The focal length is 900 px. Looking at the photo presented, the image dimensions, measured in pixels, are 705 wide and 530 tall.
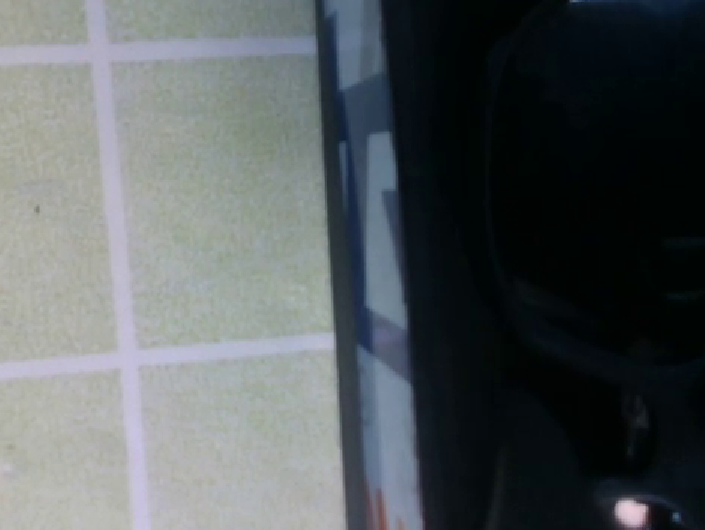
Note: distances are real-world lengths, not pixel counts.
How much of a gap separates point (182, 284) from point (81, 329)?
0.017 meters

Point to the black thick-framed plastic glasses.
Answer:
(633, 212)

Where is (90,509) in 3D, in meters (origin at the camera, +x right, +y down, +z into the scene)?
(-0.042, 0.039, 0.143)

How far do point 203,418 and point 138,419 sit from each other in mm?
10

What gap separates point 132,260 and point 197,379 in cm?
2.2

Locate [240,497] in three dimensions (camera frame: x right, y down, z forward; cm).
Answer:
(-1.8, 3.9, 14.8)

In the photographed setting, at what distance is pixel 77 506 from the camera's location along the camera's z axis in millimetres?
142

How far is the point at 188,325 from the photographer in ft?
0.470

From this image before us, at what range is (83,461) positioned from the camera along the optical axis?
0.142 meters

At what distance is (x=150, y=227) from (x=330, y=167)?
3.0 centimetres

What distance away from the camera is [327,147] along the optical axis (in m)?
0.143

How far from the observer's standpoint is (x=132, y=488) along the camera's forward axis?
0.144 meters

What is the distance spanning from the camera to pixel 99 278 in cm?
13.9

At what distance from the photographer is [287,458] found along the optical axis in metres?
0.149

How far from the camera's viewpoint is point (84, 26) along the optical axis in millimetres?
135
